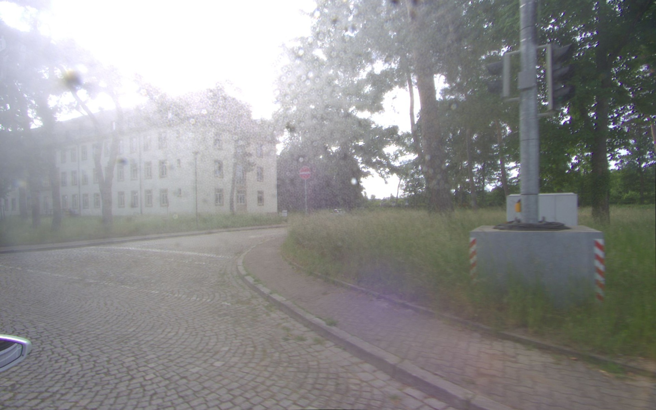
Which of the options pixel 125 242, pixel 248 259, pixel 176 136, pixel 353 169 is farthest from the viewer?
pixel 176 136

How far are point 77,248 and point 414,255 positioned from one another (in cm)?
1424

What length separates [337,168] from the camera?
20670 millimetres

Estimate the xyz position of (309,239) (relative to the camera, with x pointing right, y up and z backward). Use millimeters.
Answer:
(-567, -799, -9783)

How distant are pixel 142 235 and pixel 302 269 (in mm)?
15304

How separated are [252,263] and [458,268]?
251 inches

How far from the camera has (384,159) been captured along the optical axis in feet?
59.5

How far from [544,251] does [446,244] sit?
1268mm

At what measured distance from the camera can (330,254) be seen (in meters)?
7.76

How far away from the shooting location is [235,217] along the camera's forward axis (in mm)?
30343

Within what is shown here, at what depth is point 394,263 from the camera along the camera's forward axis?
587cm

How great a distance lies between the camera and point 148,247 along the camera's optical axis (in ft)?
46.5

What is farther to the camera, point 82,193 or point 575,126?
point 82,193

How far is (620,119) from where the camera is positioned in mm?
14387

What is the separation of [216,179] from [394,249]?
40.5m

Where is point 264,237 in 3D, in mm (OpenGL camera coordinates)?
(-3680, -1428, -19243)

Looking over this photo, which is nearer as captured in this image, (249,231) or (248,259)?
(248,259)

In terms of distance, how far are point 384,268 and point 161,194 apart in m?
42.8

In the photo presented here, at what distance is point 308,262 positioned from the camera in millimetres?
8067

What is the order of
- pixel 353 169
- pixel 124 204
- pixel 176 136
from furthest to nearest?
pixel 124 204 → pixel 176 136 → pixel 353 169

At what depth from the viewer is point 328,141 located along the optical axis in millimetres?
20095

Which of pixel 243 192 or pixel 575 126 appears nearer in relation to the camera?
pixel 575 126

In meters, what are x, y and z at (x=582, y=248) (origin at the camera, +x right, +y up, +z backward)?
(2.92, -0.41, -3.85)
